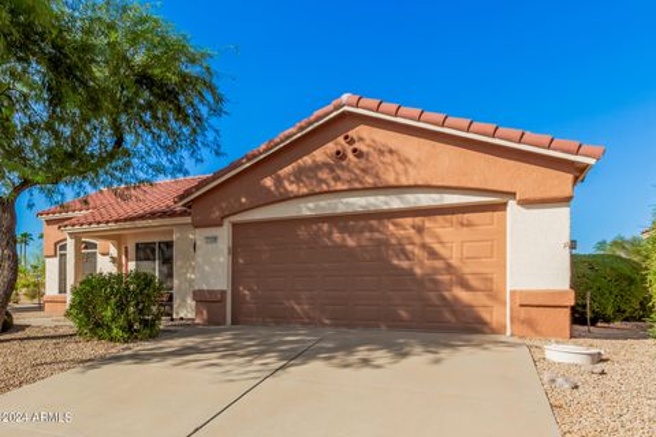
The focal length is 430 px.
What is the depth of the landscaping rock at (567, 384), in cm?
511.3
